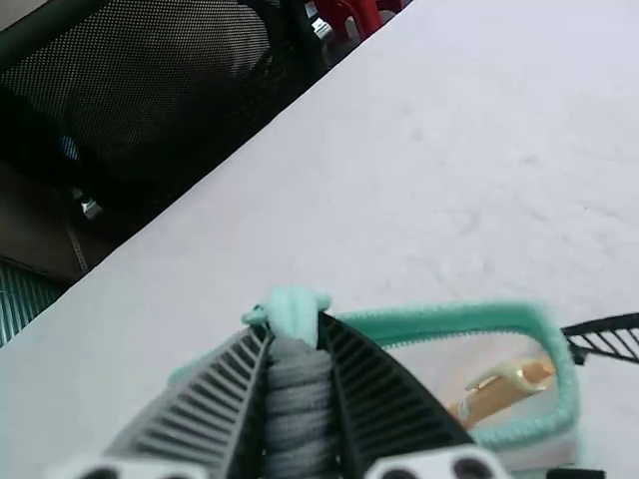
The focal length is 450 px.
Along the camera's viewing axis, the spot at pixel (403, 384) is 9.6 centimetres out.
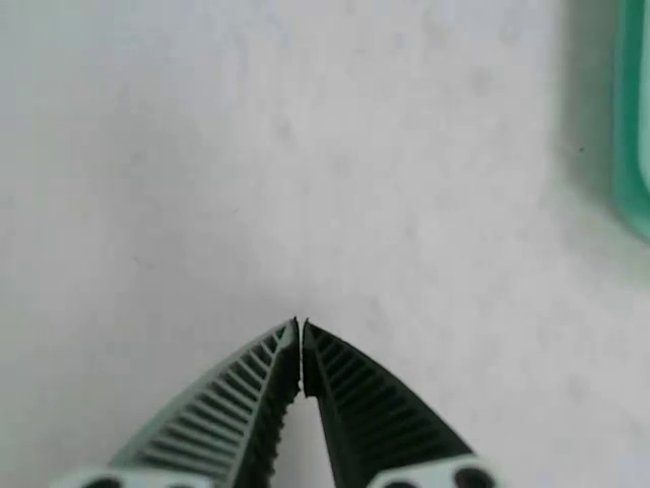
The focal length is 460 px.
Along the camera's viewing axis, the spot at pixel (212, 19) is 18.6 centimetres out.
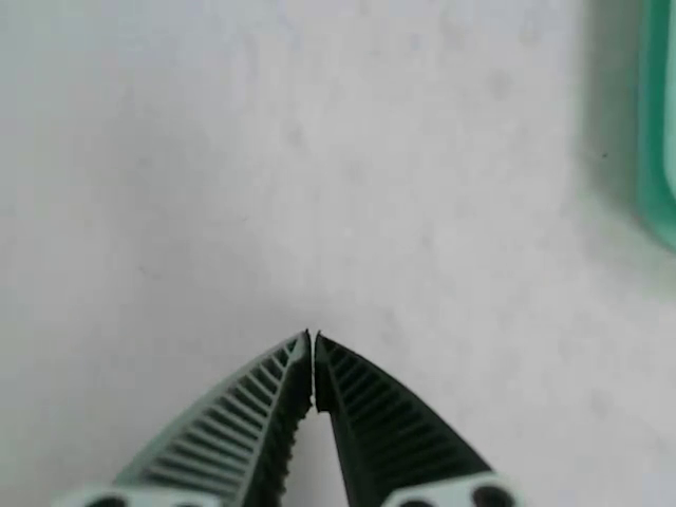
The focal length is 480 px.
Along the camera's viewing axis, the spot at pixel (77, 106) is 19.5 centimetres out.
